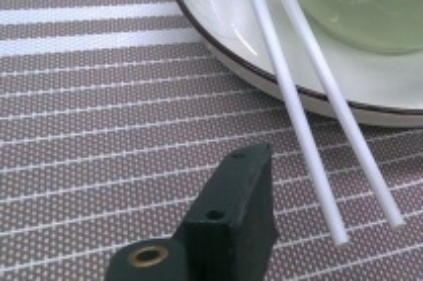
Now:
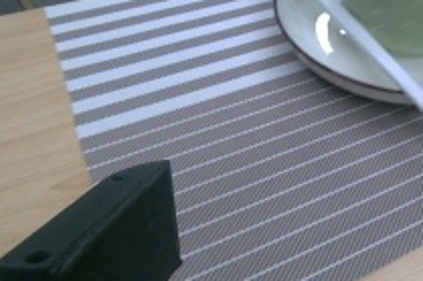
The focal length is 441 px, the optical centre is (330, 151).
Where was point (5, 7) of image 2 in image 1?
out of view
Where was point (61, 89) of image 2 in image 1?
out of view
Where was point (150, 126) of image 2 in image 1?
out of view
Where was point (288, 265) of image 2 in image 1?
out of view
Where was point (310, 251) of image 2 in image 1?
out of view
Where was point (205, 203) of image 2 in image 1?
out of view
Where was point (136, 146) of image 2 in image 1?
out of view
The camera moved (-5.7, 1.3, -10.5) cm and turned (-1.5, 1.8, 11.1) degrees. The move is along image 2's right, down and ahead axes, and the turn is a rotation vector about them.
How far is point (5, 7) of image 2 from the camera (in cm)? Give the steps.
Match in image 1: out of view, so can't triangulate
Depth by eye: about 122.6 cm
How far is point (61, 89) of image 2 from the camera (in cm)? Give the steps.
Match in image 1: out of view, so can't triangulate
Depth by eye: about 28.5 cm
